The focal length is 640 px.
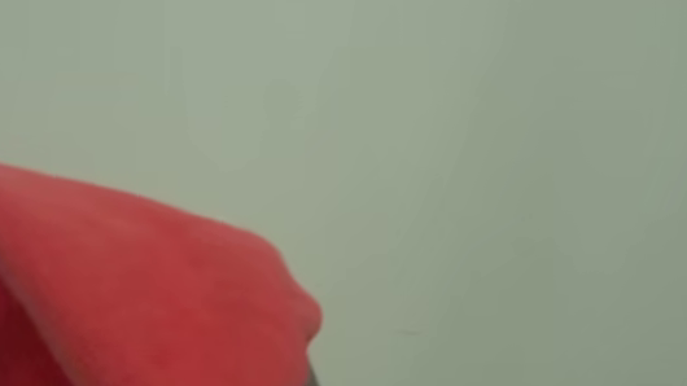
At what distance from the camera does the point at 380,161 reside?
1.816 feet

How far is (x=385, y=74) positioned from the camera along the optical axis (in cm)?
53.2

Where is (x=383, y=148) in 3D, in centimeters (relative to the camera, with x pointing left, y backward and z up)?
(-3.0, -55.0, 3.7)

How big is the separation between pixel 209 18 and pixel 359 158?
0.559 feet

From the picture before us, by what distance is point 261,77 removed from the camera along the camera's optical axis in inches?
18.95

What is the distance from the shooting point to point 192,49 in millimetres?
450

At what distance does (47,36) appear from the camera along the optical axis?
1.303 feet

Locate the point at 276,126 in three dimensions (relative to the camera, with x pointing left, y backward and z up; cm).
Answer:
(5.3, -49.8, 5.2)

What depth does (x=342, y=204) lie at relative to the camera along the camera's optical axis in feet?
1.82

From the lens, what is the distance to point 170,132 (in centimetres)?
45.7

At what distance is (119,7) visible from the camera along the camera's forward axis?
16.42 inches

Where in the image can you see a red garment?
(119, 297)
